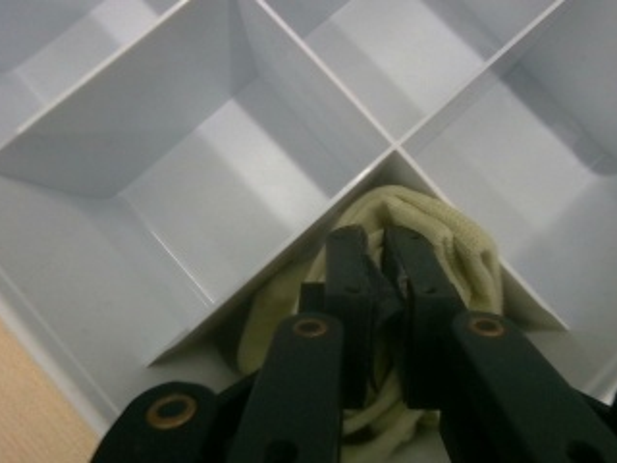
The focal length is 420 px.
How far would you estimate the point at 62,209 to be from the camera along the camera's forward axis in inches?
4.82

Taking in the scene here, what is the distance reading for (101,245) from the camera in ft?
0.406

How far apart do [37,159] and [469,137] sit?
14.0cm

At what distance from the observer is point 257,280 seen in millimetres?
106

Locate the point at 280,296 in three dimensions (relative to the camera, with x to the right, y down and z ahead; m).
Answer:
(-0.007, 0.017, 0.110)

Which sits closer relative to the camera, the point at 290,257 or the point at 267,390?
the point at 267,390

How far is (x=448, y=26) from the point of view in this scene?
0.160m

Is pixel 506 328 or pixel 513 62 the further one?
pixel 513 62

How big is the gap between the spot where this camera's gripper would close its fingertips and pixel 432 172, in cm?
6.0

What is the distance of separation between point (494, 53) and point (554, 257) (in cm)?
8.1

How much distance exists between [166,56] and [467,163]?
0.108m

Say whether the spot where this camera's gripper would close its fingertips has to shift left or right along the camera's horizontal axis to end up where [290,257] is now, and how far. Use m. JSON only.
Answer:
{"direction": "left", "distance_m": 0.020}

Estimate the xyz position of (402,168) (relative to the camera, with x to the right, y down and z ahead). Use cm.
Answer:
(2.2, -1.5, 9.7)

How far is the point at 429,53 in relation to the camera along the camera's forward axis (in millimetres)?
159

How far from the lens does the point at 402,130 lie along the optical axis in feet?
0.513

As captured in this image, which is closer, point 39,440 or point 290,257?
point 290,257

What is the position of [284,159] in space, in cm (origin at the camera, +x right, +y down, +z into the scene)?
(-0.9, -2.7, 15.7)

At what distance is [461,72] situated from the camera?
15.8cm

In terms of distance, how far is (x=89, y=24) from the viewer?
0.165 m

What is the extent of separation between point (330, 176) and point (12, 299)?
10.4 centimetres

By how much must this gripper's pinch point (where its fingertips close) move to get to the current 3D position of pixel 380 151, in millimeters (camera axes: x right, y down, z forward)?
(4, -27, -3)

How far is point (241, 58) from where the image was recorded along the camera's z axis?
14.2 cm

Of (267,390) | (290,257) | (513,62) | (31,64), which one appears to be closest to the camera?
(267,390)

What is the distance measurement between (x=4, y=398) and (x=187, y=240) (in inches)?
3.33

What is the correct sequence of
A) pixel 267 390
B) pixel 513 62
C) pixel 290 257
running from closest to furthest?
pixel 267 390 < pixel 290 257 < pixel 513 62

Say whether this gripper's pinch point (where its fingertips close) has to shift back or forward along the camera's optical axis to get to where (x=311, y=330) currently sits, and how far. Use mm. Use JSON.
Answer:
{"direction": "back", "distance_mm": 44}

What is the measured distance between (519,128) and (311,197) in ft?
0.276
